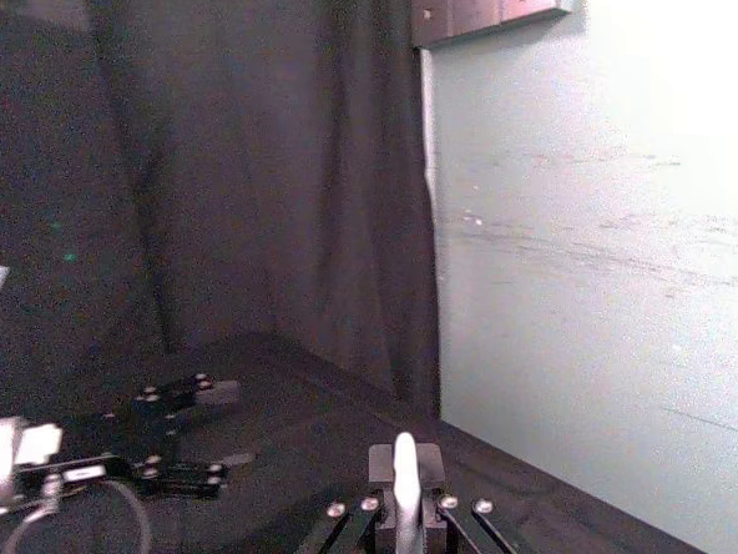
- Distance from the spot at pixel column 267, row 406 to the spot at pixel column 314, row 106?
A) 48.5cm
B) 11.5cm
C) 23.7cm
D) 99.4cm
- A
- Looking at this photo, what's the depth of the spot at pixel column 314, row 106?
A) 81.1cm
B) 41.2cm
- A
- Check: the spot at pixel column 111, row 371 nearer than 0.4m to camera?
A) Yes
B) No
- B
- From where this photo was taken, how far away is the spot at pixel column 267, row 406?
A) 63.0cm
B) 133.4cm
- A
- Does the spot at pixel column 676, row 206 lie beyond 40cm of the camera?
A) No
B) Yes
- B
